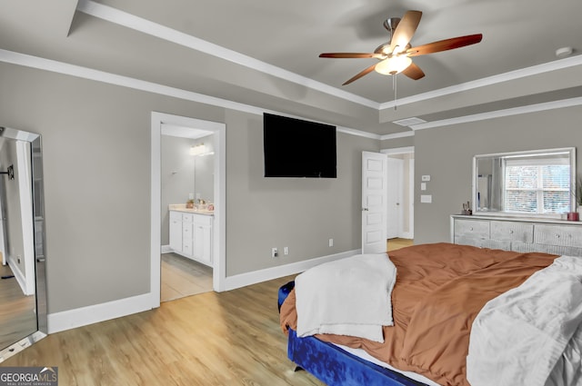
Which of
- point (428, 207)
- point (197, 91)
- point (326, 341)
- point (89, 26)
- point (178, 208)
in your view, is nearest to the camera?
point (326, 341)

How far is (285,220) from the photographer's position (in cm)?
461

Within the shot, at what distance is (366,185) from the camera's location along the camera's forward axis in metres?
5.75

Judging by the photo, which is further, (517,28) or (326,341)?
(517,28)

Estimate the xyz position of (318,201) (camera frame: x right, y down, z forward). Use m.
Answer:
(0.45, 0.13, 5.09)

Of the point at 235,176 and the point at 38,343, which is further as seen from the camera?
the point at 235,176

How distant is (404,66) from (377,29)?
0.45 metres

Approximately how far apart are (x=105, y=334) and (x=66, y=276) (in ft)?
2.13

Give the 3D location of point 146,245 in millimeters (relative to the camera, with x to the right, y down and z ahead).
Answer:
(-1536, 562, 3330)

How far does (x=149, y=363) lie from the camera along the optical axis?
2285 mm

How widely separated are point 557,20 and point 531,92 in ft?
3.87

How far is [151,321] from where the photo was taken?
2994 mm

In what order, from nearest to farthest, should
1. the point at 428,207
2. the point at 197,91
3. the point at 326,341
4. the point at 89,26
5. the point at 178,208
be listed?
the point at 326,341, the point at 89,26, the point at 197,91, the point at 428,207, the point at 178,208

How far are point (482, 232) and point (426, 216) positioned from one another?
1.08m

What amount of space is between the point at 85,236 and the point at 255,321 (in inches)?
71.1

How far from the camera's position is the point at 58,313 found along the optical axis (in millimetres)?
2791

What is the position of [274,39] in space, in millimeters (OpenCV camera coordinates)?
(-155, -1420, 2887)

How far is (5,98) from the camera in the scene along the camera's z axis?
2.58 m

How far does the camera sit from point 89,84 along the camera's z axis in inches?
116

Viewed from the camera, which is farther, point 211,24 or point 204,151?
point 204,151

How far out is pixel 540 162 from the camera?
406 cm

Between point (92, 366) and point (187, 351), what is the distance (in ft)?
2.14

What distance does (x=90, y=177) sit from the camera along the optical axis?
118 inches
